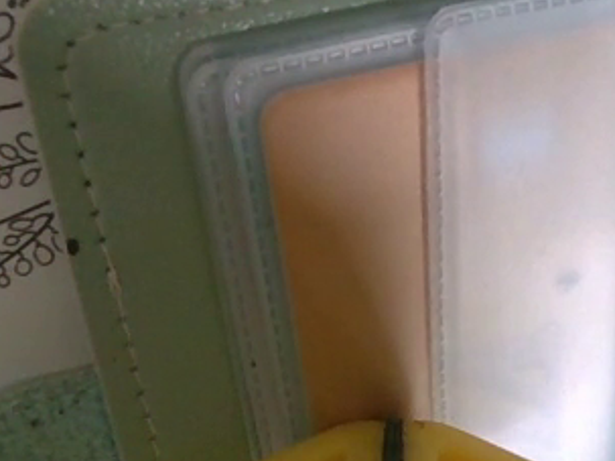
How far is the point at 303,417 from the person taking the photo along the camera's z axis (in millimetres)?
91

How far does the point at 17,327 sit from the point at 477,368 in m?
0.051

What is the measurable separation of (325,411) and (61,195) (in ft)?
0.124

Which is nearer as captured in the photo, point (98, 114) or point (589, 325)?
point (98, 114)

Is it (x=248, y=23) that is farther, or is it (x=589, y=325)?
(x=589, y=325)

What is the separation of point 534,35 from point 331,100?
22mm

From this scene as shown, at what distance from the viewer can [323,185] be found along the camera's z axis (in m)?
0.078

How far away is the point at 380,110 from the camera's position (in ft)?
0.249

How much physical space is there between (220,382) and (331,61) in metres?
0.036

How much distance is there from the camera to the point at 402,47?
0.243 feet

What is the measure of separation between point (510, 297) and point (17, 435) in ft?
0.182

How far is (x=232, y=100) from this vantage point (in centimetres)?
7.2

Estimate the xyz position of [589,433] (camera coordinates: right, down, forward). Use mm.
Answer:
(37, 27, 104)

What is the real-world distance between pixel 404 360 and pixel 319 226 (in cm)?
2.1

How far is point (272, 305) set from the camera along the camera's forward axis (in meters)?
0.083

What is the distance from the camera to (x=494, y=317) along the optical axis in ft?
0.299

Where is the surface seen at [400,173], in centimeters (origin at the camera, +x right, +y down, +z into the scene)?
(1.0, -0.6, 8.0)

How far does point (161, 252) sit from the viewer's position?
78mm

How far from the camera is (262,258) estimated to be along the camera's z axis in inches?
3.16

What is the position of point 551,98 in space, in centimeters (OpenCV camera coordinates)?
(2.6, -1.4, 8.0)
